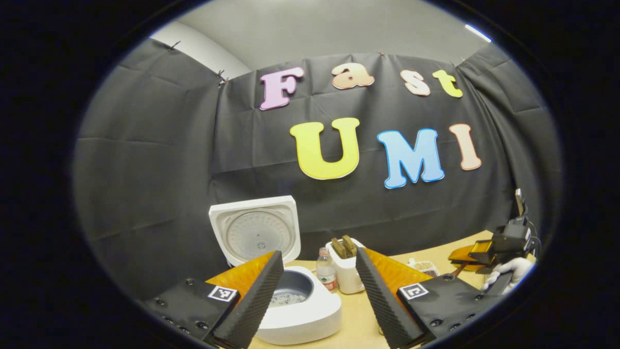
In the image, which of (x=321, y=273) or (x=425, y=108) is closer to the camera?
(x=321, y=273)

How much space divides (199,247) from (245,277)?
845 mm

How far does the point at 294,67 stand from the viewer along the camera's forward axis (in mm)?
912

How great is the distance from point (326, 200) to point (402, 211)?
397 millimetres

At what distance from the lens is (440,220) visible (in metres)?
0.662

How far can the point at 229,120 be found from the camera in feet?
3.009

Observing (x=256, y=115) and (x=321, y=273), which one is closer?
(x=321, y=273)

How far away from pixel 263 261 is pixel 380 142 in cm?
80.2

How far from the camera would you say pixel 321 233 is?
0.780 m

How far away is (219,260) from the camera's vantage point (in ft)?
2.379

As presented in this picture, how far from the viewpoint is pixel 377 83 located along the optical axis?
788 mm

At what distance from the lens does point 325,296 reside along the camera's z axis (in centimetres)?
30.2

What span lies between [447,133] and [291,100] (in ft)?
3.121

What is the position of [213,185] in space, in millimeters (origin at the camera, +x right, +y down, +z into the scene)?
(-577, 74, 860)

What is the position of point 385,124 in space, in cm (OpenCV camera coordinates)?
(40.2, -30.5, 77.4)

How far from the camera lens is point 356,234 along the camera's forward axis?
750mm

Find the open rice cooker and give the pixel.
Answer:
(297, 304)

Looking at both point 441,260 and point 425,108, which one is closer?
point 441,260
